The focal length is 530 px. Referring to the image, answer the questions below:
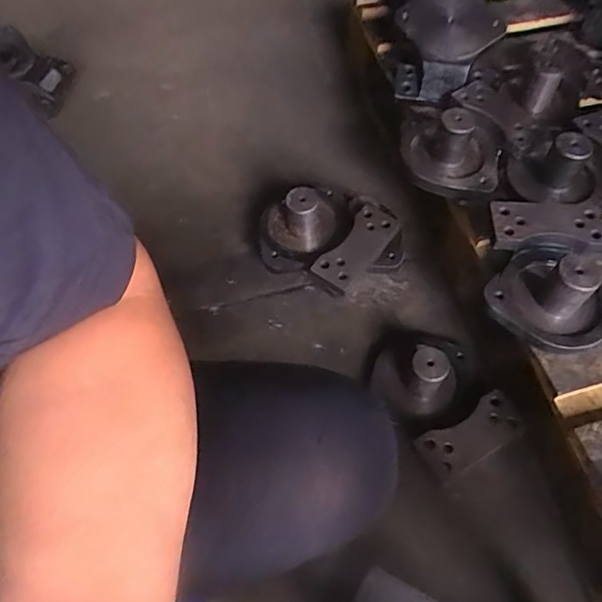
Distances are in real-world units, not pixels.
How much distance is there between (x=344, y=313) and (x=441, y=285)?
15.8 cm

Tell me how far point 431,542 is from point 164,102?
0.969 metres

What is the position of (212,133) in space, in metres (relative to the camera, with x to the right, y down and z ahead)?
(-0.171, -0.323, 1.021)

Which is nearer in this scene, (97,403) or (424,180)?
(97,403)

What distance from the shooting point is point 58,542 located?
0.190 m

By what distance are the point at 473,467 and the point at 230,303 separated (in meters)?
0.442

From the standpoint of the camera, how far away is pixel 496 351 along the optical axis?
2.447 feet

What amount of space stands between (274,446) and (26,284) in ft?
0.412

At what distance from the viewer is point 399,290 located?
0.848 metres

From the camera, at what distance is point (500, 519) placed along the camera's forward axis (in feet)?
2.111

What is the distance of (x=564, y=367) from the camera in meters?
0.630

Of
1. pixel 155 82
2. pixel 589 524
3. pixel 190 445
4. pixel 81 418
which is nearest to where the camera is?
pixel 81 418

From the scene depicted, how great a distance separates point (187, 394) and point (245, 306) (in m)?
0.611

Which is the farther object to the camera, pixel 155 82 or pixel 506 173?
pixel 155 82

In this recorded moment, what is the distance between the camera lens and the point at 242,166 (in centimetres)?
97.3

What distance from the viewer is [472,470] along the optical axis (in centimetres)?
66.3

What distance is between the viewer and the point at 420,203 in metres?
0.826

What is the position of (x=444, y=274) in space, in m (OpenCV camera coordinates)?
(0.228, -0.042, 0.837)

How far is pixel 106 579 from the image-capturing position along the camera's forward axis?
0.186 metres

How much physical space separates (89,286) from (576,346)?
1.879 feet

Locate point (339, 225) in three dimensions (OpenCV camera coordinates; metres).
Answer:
(0.060, -0.117, 0.822)

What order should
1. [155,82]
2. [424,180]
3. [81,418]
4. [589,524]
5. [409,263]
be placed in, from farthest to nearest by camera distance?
[155,82] > [409,263] > [424,180] > [589,524] > [81,418]

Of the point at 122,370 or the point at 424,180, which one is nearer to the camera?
the point at 122,370
